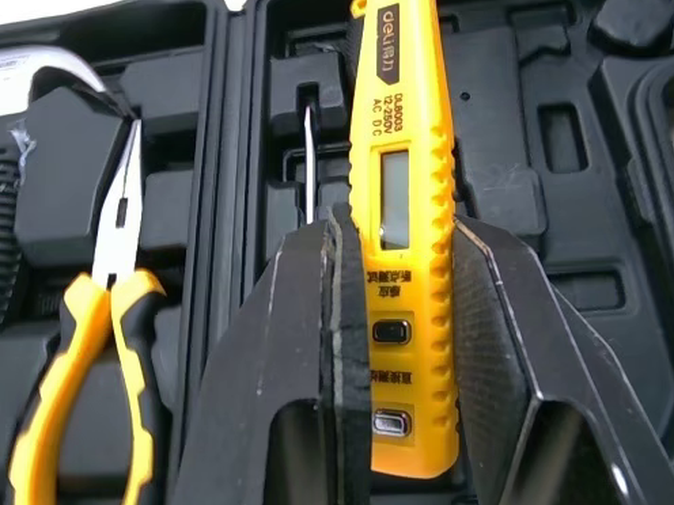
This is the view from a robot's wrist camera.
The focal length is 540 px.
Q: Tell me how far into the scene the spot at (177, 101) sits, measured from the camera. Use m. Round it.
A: 0.22 meters
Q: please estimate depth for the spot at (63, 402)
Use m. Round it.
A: 0.18 meters
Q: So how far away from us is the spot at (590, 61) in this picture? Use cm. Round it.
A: 21 centimeters
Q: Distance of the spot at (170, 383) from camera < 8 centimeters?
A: no
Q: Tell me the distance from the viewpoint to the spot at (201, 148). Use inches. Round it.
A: 8 inches
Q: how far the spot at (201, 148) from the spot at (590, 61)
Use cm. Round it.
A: 16 centimeters
